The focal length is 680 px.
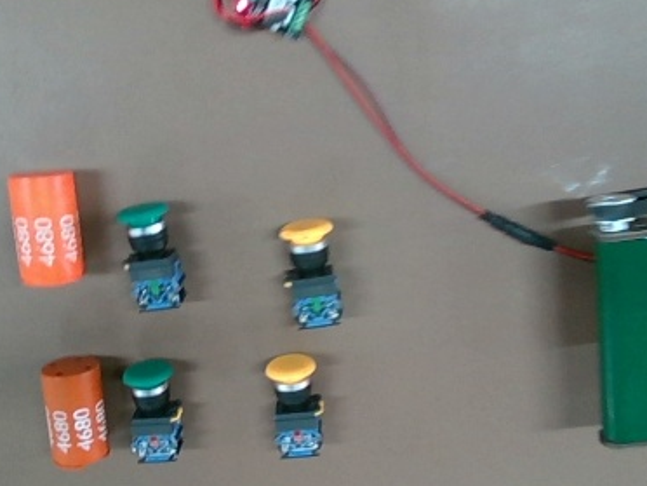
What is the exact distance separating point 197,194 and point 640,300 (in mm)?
325

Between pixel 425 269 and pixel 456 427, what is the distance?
13.8cm

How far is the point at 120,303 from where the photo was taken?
53.6cm

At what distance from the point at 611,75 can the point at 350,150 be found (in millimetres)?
194

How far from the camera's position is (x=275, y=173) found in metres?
0.511

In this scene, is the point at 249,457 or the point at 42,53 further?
the point at 249,457

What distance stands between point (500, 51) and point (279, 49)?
15.8 cm

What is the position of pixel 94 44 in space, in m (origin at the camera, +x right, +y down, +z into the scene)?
(-0.168, -0.145, 0.491)

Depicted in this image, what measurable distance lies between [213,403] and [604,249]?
0.322 meters

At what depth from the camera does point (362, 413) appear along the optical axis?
55.3 cm

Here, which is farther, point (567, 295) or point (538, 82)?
point (567, 295)

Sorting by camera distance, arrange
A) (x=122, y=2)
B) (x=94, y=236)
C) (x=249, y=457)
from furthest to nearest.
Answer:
(x=249, y=457) → (x=94, y=236) → (x=122, y=2)

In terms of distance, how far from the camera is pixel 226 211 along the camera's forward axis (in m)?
0.518

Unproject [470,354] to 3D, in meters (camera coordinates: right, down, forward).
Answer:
(0.117, 0.089, 0.540)

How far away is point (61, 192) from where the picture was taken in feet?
1.586

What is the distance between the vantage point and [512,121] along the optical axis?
0.500 meters

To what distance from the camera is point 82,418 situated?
20.21 inches

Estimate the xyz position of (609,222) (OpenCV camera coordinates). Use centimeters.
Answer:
(18.8, -1.4, 44.9)

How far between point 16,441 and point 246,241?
267 millimetres

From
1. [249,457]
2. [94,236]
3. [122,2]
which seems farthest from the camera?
[249,457]

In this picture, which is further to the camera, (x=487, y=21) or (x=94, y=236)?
(x=94, y=236)

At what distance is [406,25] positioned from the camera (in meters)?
0.486

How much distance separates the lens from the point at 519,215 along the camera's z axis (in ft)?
1.688
